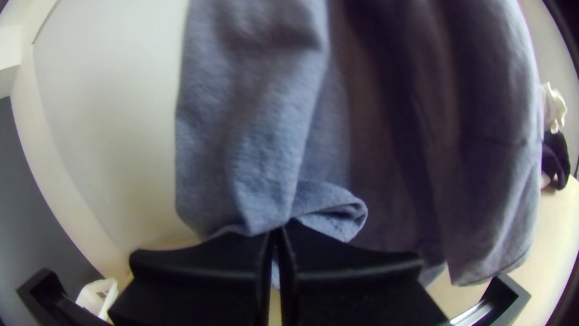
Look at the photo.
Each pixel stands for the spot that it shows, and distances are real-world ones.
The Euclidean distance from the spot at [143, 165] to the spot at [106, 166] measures 195 millimeters.
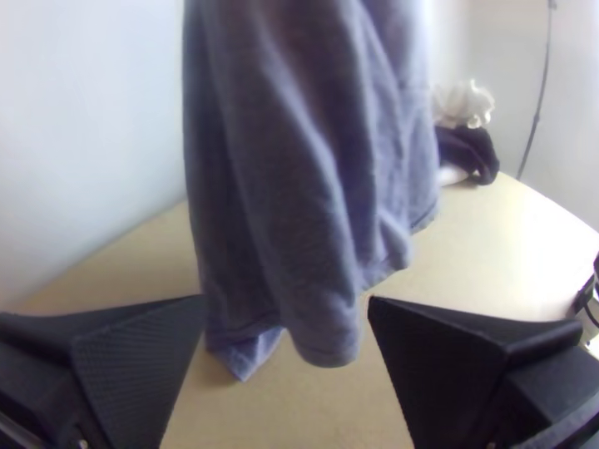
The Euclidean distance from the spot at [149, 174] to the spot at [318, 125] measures 553 millimeters.
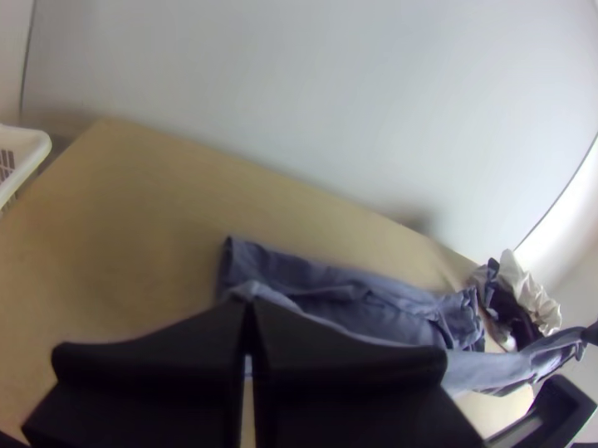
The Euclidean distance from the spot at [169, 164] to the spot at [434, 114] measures 629 millimeters.
